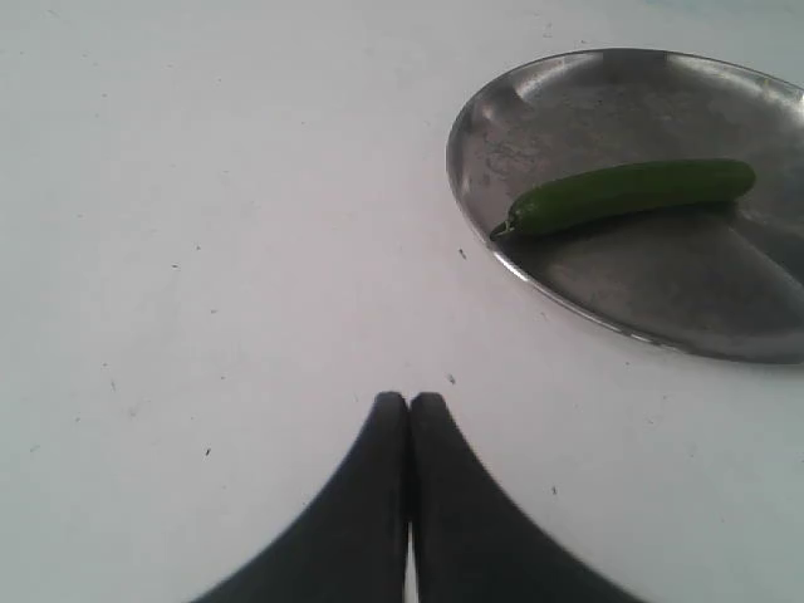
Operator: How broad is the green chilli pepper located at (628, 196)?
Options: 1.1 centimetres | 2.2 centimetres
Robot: 2.2 centimetres
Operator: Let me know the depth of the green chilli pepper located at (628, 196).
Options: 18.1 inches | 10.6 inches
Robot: 10.6 inches
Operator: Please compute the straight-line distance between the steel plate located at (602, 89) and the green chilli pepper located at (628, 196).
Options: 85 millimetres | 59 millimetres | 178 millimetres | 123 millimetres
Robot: 123 millimetres
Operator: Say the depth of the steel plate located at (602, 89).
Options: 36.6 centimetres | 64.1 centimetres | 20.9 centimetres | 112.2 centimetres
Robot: 36.6 centimetres
